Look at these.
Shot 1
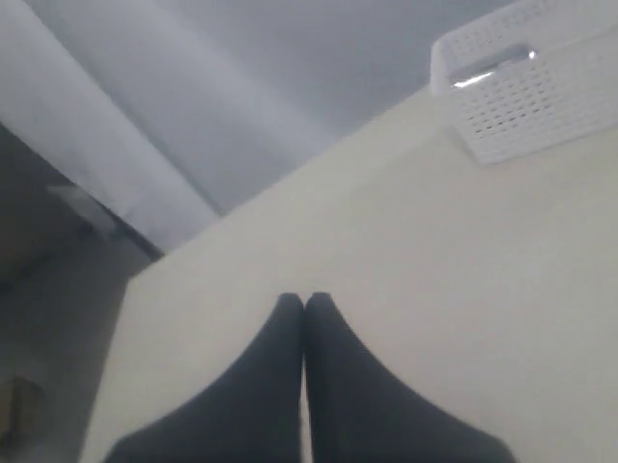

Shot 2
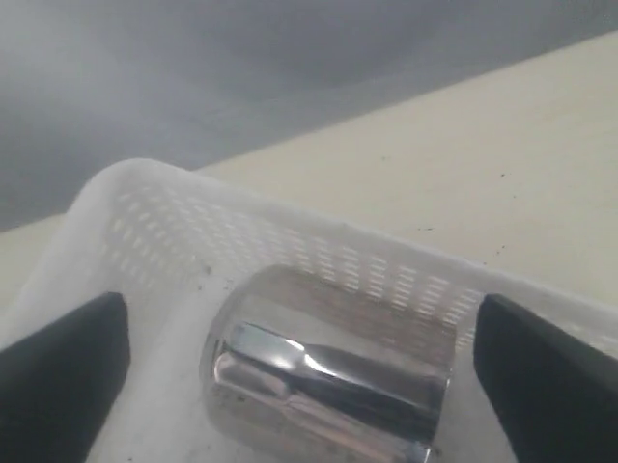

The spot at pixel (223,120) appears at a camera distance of 30.8 cm.
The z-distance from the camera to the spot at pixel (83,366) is 9.7 cm.
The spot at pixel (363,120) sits 27.7 cm from the camera.
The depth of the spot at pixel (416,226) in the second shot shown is 24.4 cm.
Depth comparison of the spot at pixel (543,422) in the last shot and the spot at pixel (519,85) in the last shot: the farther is the spot at pixel (519,85) in the last shot.
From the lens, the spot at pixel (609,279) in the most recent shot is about 22.3 cm away.
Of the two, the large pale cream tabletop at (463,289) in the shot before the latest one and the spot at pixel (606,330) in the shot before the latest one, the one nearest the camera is the spot at pixel (606,330) in the shot before the latest one.
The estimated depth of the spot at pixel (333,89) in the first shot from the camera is 84.3 cm.
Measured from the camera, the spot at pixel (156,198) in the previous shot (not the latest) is 91.5 cm away.
